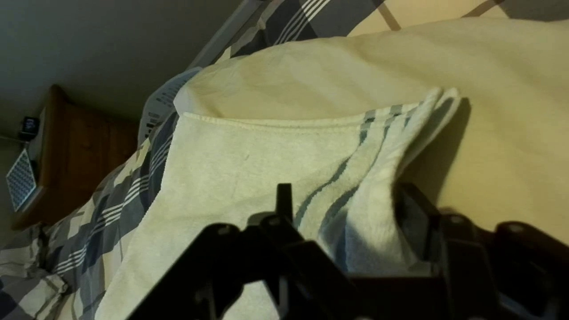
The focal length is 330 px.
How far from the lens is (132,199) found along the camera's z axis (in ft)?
2.100

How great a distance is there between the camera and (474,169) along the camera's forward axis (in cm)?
19.7

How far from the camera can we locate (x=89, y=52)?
1.663m

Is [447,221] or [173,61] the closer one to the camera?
[447,221]

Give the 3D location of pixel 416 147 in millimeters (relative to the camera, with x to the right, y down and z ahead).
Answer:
(76, -9, 193)

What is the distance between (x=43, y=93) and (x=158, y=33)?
2.223 ft

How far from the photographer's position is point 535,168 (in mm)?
178

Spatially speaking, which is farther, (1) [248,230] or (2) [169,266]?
(2) [169,266]

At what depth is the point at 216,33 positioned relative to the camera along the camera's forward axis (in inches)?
73.66

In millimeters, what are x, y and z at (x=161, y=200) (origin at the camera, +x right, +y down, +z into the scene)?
(-155, 47, 404)

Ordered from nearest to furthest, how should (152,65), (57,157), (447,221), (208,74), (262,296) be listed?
(447,221) < (262,296) < (208,74) < (57,157) < (152,65)

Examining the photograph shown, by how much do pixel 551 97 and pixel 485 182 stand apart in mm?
62

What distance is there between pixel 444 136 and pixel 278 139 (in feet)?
0.502

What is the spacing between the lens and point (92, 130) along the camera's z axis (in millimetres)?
1767

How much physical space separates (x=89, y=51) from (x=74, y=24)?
0.492 ft

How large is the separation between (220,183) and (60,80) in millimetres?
1811

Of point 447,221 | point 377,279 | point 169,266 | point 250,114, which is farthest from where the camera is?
point 250,114

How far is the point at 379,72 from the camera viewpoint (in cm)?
27.4

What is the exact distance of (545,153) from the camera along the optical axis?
0.585ft

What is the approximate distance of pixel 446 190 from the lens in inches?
7.96

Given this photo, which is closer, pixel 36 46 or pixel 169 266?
pixel 169 266

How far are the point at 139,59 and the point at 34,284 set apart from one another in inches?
53.08

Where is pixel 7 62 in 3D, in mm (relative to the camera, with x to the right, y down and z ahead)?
(-1324, -474, 1548)
